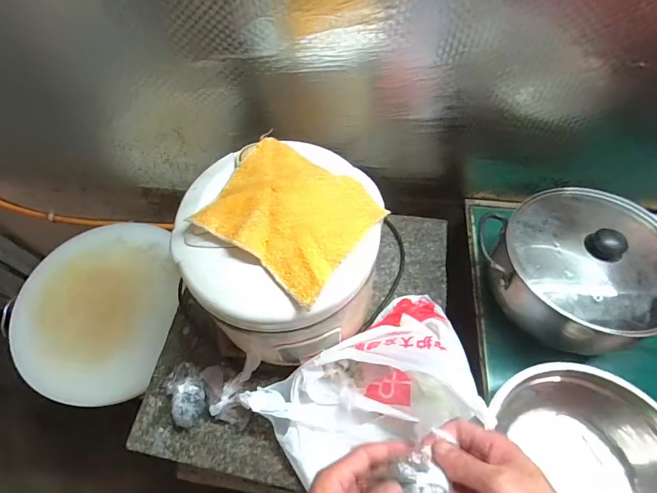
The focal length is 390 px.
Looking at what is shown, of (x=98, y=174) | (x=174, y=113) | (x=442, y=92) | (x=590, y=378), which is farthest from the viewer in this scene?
(x=98, y=174)

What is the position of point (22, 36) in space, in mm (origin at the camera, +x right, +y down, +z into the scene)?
(-770, -529, 915)

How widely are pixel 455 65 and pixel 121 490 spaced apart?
1.412 m

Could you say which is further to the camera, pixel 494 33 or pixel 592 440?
pixel 494 33

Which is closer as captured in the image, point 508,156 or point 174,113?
point 174,113

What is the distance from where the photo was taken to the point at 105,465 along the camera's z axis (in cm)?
113.8

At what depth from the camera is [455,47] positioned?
2.311 feet

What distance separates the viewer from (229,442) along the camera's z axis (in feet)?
1.815

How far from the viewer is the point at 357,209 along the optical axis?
45.4cm

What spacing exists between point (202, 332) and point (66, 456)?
0.995m

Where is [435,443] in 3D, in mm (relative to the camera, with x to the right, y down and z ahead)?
(92, 173, 344)

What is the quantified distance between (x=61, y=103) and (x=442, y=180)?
3.436 ft

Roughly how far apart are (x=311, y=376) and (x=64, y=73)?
108.6 centimetres

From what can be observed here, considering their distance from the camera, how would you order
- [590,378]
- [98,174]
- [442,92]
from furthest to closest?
1. [98,174]
2. [442,92]
3. [590,378]

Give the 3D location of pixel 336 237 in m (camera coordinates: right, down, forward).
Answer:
(0.008, -0.010, 0.428)

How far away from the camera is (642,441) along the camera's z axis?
495mm

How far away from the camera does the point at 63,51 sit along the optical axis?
99.7cm

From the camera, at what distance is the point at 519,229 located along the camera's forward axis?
558 millimetres

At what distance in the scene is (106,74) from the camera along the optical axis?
1.091 meters

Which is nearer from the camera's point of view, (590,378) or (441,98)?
(590,378)

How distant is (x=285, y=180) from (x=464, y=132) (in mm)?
484

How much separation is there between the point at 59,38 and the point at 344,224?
1.055m

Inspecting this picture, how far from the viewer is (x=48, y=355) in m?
0.683
